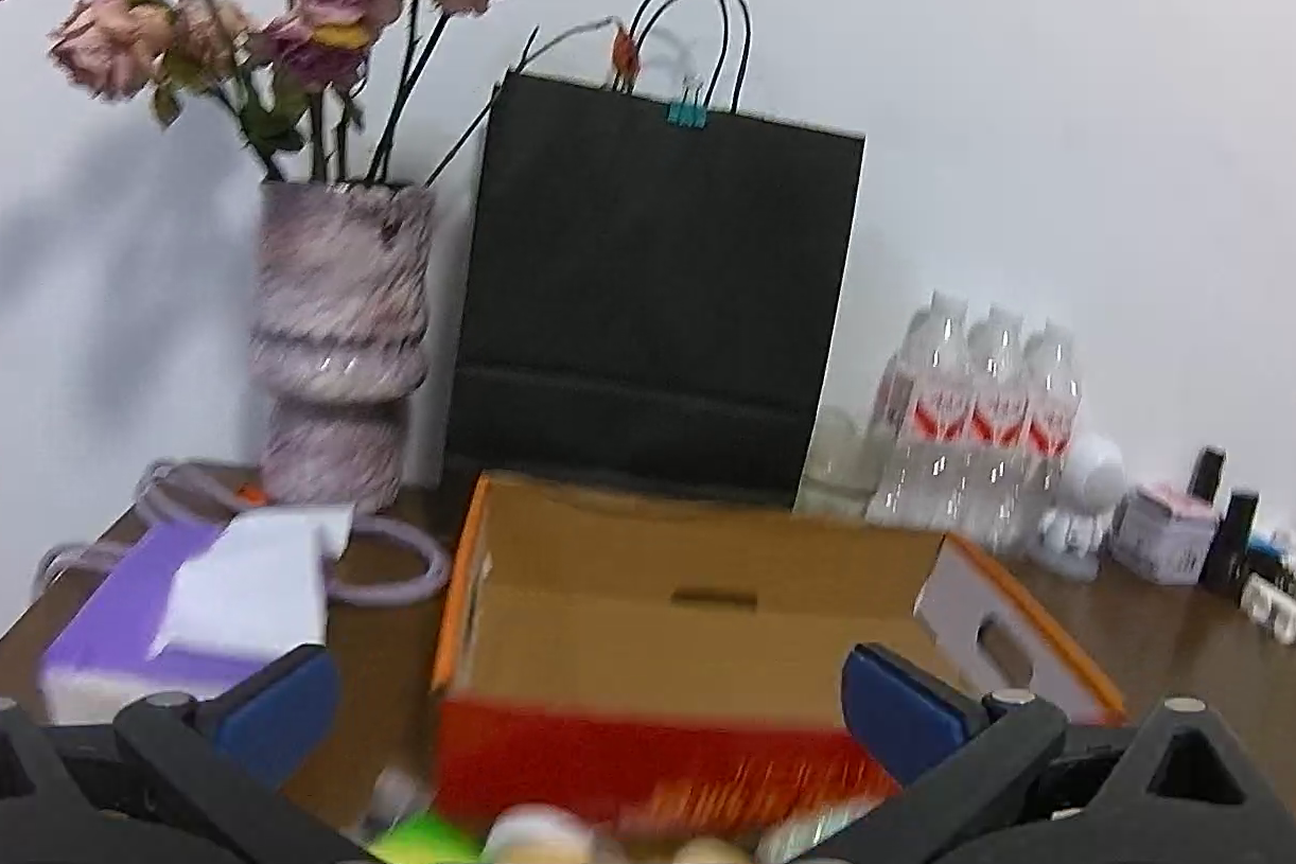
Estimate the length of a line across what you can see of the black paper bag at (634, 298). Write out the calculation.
Physical span ≈ 24.4 cm
Endpoints: (469, 272), (831, 329)
Span in the image = √((831 − 469)² + (329 − 272)²) = 366 px
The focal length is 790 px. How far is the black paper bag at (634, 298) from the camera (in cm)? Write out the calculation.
Distance = focal length × physical span ÷ span in the image = 790 × 24.4 ÷ 366 = 52.7 cm
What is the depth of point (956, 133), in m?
0.587
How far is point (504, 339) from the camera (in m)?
0.512
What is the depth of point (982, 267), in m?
0.628
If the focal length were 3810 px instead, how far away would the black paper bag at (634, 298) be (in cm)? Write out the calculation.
Distance = focal length × physical span ÷ span in the image = 3810 × 24.4 ÷ 366 = 254.0 cm
